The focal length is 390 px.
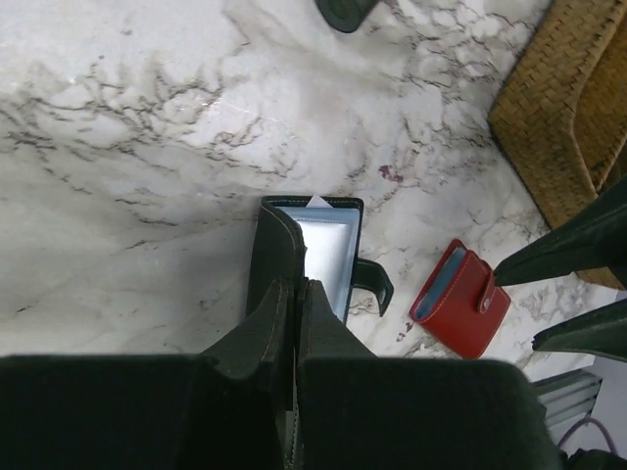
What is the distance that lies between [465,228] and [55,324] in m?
0.297

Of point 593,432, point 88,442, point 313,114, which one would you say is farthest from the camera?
point 593,432

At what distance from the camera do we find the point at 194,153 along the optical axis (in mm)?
184

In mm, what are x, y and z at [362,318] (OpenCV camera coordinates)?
(34, 58, 283)

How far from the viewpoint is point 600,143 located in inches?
13.04

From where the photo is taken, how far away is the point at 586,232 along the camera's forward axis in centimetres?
18.3

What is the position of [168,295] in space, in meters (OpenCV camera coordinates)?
(-0.076, 0.028, 0.195)

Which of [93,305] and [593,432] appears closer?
[93,305]

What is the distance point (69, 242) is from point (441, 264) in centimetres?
26.2

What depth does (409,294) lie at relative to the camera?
30.8 cm

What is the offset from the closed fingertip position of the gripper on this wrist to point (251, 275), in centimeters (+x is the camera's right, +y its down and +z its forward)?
(-2.9, 0.1, 6.3)

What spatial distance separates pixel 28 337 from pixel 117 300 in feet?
0.120

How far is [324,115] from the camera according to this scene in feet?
0.724

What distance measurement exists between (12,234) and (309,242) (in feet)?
0.443

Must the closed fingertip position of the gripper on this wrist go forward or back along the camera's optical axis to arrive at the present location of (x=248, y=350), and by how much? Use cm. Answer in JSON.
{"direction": "back", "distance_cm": 7.0}

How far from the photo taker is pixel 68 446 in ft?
0.094

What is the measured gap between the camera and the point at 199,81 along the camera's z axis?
0.178 meters

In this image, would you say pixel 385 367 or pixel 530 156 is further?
pixel 530 156

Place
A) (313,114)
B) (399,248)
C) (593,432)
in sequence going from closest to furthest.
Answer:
(313,114), (399,248), (593,432)

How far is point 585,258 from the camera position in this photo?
0.201 meters

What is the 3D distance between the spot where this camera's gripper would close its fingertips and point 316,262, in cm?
7.7

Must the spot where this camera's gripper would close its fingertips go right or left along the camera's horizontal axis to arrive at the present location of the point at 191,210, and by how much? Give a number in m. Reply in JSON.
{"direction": "left", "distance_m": 0.055}

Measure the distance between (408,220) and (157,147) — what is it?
0.593ft

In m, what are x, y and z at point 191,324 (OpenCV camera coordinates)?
(-0.067, 0.046, 0.206)

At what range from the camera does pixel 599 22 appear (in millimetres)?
269

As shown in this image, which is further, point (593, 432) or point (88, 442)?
point (593, 432)

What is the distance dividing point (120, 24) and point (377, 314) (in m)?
0.236
